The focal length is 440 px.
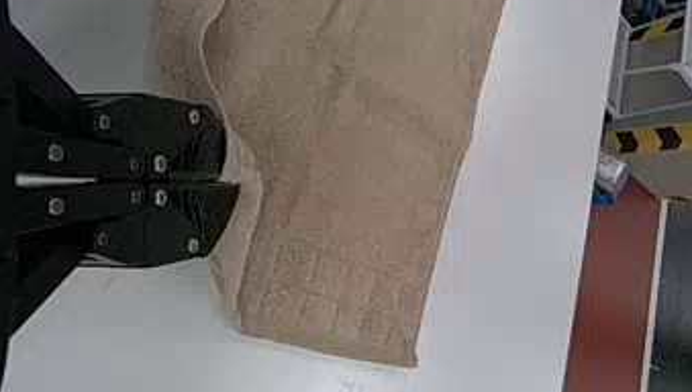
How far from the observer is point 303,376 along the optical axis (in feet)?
1.07

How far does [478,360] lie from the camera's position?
0.43 m

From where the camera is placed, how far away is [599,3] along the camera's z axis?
58.7cm

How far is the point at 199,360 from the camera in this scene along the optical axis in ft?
0.95

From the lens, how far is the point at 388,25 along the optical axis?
1.227 feet

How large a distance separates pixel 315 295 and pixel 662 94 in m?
2.36

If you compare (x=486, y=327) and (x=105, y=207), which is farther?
(x=486, y=327)

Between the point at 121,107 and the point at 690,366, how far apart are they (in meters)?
3.85

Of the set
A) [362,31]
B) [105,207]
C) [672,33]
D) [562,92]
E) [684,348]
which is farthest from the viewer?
[684,348]

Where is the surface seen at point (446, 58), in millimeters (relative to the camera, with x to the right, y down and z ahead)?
(95, -131, 410)

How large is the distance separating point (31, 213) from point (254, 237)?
189 mm

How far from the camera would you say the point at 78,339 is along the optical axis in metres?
0.25

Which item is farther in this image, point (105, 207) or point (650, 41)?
point (650, 41)

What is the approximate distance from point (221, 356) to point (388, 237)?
0.15 m

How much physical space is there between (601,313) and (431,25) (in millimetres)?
2267

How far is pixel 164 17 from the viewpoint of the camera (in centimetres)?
27.2

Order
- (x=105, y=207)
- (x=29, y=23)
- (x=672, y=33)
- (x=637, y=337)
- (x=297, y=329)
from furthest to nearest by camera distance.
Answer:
(x=637, y=337)
(x=672, y=33)
(x=297, y=329)
(x=29, y=23)
(x=105, y=207)

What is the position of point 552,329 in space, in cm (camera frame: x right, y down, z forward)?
(24.1, 15.7, 50.3)

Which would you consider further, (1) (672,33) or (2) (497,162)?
(1) (672,33)

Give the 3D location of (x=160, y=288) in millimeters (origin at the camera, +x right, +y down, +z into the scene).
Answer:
(-110, 55, 277)

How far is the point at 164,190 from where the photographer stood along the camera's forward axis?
0.17 meters

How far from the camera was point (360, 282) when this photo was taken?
353mm

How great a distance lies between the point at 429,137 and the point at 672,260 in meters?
3.15
